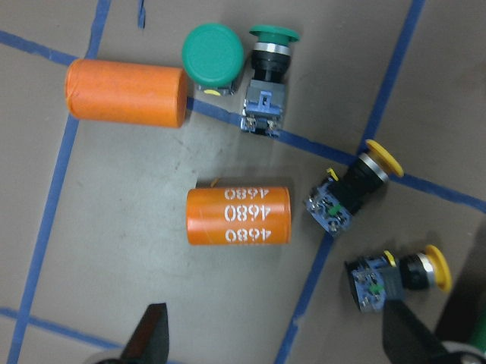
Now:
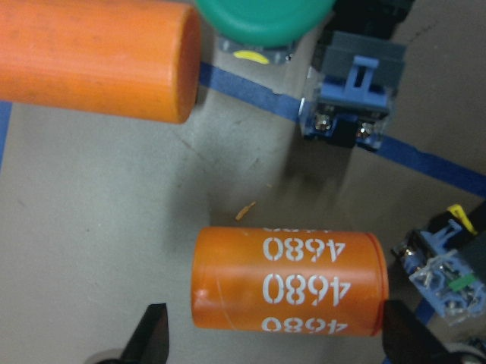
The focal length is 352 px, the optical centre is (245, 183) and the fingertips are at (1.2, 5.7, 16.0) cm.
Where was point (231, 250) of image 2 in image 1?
[207, 197]
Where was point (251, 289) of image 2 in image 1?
[218, 215]
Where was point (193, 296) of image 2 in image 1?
[187, 222]
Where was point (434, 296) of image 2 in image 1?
[322, 219]
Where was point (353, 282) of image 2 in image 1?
[272, 207]
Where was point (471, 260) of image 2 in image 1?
[336, 196]
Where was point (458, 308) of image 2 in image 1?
[336, 225]
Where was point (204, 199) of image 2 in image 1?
[191, 175]
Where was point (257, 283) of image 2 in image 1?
[221, 211]
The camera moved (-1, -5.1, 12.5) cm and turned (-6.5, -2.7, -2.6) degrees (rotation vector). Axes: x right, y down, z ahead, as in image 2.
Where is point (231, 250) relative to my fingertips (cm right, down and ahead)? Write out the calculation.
Same point in image 1: (207, 197)
Lens distortion: small
Without the rotation = (207, 197) rotated by (6.5, 2.7, 2.6) degrees = (224, 156)
Disparity in y = 156 − 250 = -94 px
Pixels from centre = 156 − 183 = -27 px
Depth = (focal length × move down − pixels from centre × move ahead) ÷ disparity = (352 × (-5.1) − (-27) × 12.5) ÷ (-94) = (-1795.2 − (-337.5)) ÷ (-94) = -1457.7 ÷ (-94) = 15.5 cm
Right of the camera = (x − centre x) × depth ÷ focal length = (231 − 245) × 15.5 ÷ 352 = -0.6 cm
Down from the camera = (y − centre y) × depth ÷ focal length = (250 − 183) × 15.5 ÷ 352 = 3.0 cm
Offset = (right, down, depth) − fingertips = (-0.6, 3.0, 15.5) − (1.2, 5.7, 16.0) = (-1.8, -2.7, -0.5) cm
Between the fingers? no
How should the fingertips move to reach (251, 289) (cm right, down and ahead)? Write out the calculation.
Same point in image 1: (218, 215)
Lens distortion: small
Without the rotation = (218, 215) rotated by (6.5, 2.7, 2.6) degrees = (234, 174)
Disparity in y = 174 − 289 = -115 px
Pixels from centre = 174 − 183 = -9 px
Depth = (focal length × move down − pixels from centre × move ahead) ÷ disparity = (352 × (-5.1) − (-9) × 12.5) ÷ (-115) = (-1795.2 − (-112.5)) ÷ (-115) = -1682.7 ÷ (-115) = 14.6 cm
Right of the camera = (x − centre x) × depth ÷ focal length = (251 − 245) × 14.6 ÷ 352 = 0.2 cm
Down from the camera = (y − centre y) × depth ÷ focal length = (289 − 183) × 14.6 ÷ 352 = 4.4 cm
Offset = (right, down, depth) − fingertips = (0.2, 4.4, 14.6) − (1.2, 5.7, 16.0) = (-1.0, -1.3, -1.4) cm
Between the fingers? maybe
